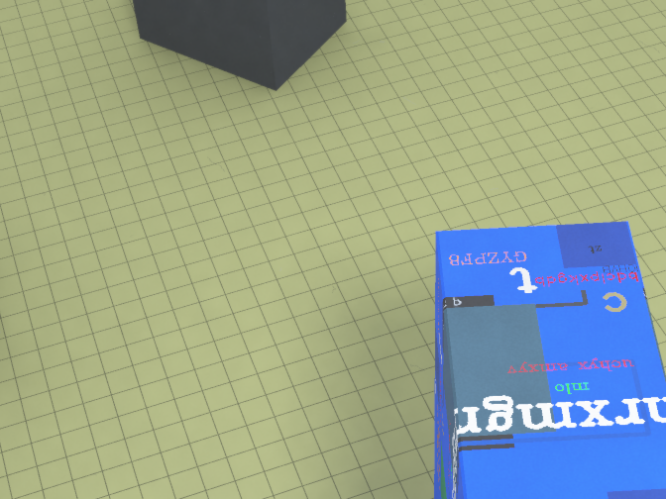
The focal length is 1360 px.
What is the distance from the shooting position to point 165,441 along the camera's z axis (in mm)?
628

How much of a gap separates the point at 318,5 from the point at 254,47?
50 mm

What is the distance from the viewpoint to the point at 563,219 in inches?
28.07

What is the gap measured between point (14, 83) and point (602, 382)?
521 millimetres

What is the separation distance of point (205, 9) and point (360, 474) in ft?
1.009

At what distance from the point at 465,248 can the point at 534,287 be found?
0.088 ft

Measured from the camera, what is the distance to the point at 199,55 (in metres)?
0.813

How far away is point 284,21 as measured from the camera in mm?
773

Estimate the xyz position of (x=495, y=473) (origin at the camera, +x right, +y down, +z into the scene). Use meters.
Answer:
(0.044, 0.061, 0.370)

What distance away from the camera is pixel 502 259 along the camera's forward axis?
42.5 centimetres

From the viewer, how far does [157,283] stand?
69.6 cm

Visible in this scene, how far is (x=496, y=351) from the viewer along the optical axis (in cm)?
39.9

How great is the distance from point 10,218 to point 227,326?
0.147 meters

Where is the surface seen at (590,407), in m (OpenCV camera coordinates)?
(0.073, 0.045, 0.384)

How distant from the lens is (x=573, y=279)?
41.7 cm

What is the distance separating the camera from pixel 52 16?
0.859m

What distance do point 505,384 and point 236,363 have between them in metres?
0.284

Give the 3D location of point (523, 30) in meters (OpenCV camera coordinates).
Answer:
(0.116, -0.134, 0.825)
